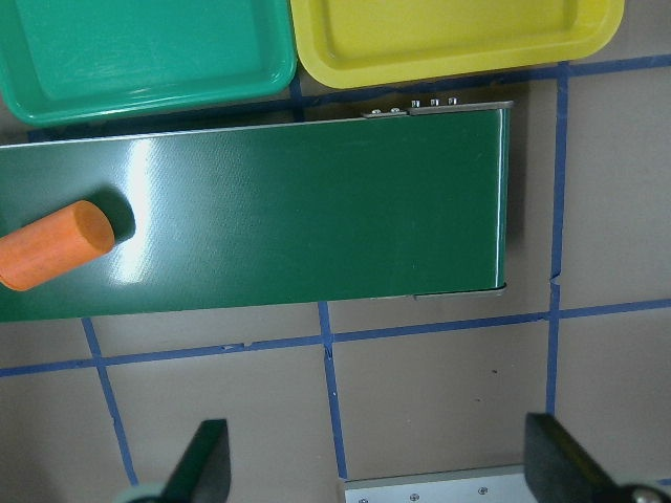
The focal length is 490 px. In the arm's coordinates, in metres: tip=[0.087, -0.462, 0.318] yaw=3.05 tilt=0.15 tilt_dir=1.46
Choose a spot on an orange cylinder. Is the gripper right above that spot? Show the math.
Orange cylinder: at (76, 235)
Going straight down, the gripper lands at: (352, 242)
Offset right in the picture ≈ -0.214 m
Offset up in the picture ≈ 0.016 m
Picture right, in the arm's axes = (cos(yaw), sin(yaw)) = (cos(3.05), sin(3.05)) = (-0.996, 0.091)
Picture up, in the arm's axes = (-sin(yaw), cos(yaw)) = (-0.091, -0.996)
Move = offset right × picture right + offset up × picture up = -0.214 × (-0.996, 0.091) + 0.016 × (-0.091, -0.996) = (0.212, -0.035) m
Goal = tip + move = (0.087, -0.462) + (0.212, -0.035) = (0.299, -0.497) m
Length of the move = √(0.212² + (-0.035)²) = 0.215 m
Lined up (within 0.02 m)? 0.215 ≥ 0.02, so no
